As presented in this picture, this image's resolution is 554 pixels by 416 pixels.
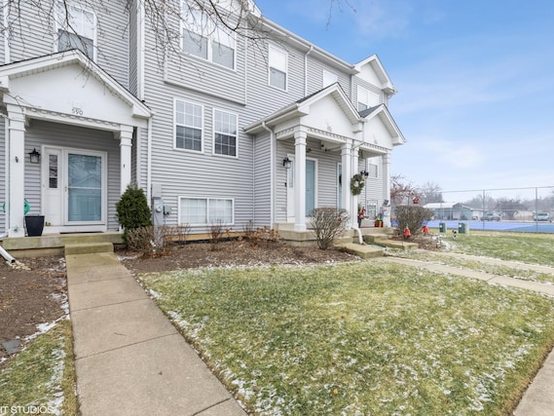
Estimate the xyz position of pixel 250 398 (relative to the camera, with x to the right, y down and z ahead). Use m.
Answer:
(-0.17, 1.24, 1.77)

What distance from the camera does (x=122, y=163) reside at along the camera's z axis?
728 cm

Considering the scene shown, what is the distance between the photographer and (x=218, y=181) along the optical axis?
361 inches

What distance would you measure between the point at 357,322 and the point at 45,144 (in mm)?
8801

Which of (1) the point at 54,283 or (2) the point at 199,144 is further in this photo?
(2) the point at 199,144

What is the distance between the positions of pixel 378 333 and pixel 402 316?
600 millimetres

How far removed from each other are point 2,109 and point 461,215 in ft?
108

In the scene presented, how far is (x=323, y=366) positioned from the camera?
209cm

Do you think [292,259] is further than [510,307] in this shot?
Yes

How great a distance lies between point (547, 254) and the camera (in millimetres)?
7509

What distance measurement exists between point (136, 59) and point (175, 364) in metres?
8.65

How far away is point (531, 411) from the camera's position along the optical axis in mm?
1661

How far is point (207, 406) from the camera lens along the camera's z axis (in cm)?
173

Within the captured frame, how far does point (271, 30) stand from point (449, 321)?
34.2 ft

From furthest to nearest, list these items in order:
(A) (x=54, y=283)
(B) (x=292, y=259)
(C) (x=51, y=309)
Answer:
(B) (x=292, y=259)
(A) (x=54, y=283)
(C) (x=51, y=309)

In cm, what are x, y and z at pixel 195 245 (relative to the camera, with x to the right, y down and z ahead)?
(-240, 109, 812)

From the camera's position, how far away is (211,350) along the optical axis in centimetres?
237

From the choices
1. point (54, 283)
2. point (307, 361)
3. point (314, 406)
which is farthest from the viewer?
point (54, 283)

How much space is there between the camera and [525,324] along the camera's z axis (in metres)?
2.88

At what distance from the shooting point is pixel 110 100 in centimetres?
711

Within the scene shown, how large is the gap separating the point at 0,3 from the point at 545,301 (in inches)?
500

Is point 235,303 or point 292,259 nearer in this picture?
point 235,303

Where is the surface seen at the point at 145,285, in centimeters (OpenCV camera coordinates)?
(-196, 117, 416)
